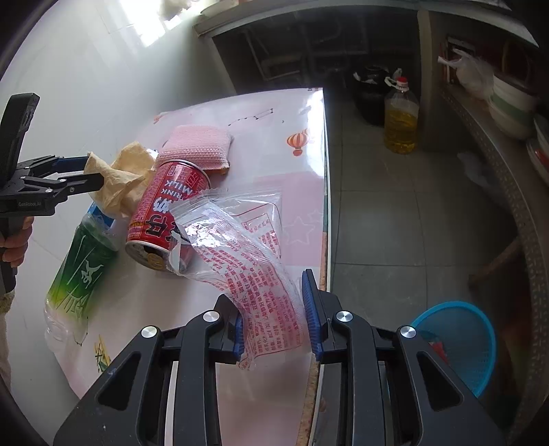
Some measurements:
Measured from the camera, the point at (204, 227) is 10.9 centimetres away.
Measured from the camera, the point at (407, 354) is 5.0 centimetres away.
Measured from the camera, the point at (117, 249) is 22.2 centimetres away.
